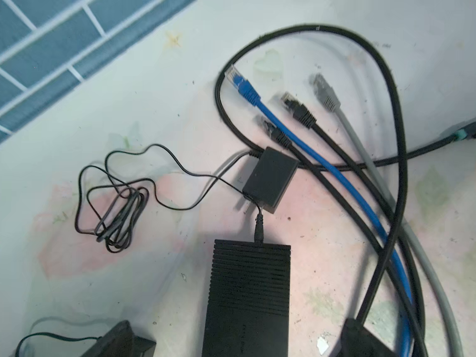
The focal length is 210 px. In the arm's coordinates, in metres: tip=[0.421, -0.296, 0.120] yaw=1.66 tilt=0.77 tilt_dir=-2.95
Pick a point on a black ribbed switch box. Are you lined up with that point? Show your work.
Black ribbed switch box: pixel (246, 336)
Where the gripper would land if lowered straight down: (243, 305)
Gap right in the image ~ 0.002 m
Gap up in the image ~ -0.020 m
Image right, in the arm's axes = (cos(yaw), sin(yaw)) = (cos(1.66), sin(1.66)) = (-0.089, 0.996)
Image up, in the arm's axes = (-sin(yaw), cos(yaw)) = (-0.996, -0.089)
Move = gap right * image right + gap up * image up = 0.002 * (-0.089, 0.996) + (-0.020) * (-0.996, -0.089) = (0.020, 0.004) m
Goal = tip + move = (0.421, -0.296) + (0.020, 0.004) = (0.441, -0.292) m
Length of the move = sqrt(0.020**2 + 0.004**2) = 0.02040 m
Lined up (within 0.02 m)? 0.02040 >= 0.02, so no
